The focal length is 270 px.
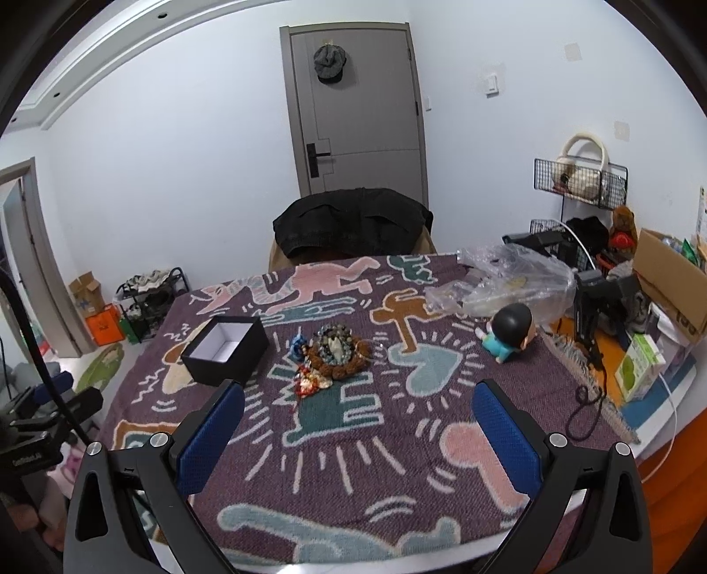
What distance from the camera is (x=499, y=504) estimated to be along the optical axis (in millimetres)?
190

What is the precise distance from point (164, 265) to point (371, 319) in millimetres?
2008

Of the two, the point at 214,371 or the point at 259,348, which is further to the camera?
the point at 259,348

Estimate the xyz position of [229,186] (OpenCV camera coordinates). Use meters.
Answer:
(-0.867, -0.798, 1.574)

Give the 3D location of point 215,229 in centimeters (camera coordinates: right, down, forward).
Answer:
(-101.6, -52.8, 170.0)

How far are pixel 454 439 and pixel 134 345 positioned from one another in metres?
2.519

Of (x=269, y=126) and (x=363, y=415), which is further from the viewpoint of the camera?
(x=269, y=126)

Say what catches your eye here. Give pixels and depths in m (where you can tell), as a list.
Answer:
- black cord (583,400)
- big-headed doll (508,334): 0.327 m
- clear plastic bag (508,283)

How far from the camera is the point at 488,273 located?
0.473 m

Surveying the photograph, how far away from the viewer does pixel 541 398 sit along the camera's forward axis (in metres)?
0.289

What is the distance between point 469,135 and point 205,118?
163.8 centimetres

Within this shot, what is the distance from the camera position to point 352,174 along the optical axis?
1.682 metres

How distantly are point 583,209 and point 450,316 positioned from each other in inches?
23.85

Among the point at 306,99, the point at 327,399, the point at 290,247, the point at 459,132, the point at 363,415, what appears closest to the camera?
the point at 363,415

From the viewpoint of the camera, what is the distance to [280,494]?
0.230 metres

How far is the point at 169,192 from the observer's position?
148.1 centimetres

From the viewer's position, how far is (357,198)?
0.834 m

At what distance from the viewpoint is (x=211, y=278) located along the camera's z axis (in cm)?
187.7
